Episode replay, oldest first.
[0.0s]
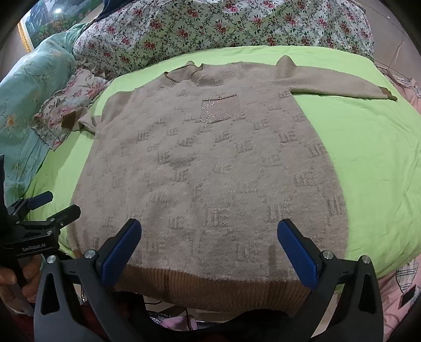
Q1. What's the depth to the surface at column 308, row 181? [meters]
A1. 0.149

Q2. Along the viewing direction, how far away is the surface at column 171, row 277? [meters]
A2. 0.134

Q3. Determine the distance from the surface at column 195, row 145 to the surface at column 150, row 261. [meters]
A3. 0.168

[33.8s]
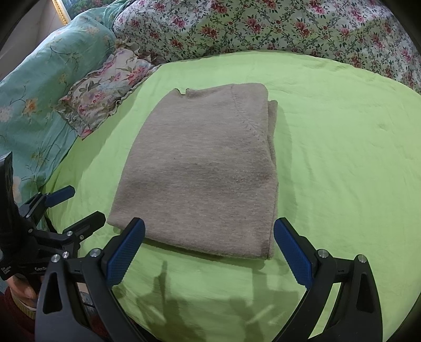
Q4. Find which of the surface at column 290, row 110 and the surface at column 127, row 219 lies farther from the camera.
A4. surface at column 290, row 110

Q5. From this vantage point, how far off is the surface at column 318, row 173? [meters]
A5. 0.186

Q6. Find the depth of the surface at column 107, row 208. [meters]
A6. 0.261

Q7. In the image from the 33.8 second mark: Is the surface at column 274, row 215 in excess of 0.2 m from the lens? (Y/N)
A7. N.

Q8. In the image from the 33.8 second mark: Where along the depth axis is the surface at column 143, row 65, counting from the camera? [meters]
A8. 0.509

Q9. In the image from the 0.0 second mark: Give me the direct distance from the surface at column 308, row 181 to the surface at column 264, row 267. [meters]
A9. 0.098

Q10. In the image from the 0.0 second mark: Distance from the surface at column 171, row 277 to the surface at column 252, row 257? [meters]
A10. 0.083

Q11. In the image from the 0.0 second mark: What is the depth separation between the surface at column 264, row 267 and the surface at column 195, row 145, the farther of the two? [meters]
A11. 0.118

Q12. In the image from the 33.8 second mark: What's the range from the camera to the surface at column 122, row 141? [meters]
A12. 0.369

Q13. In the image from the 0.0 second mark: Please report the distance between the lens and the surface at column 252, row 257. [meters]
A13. 0.127

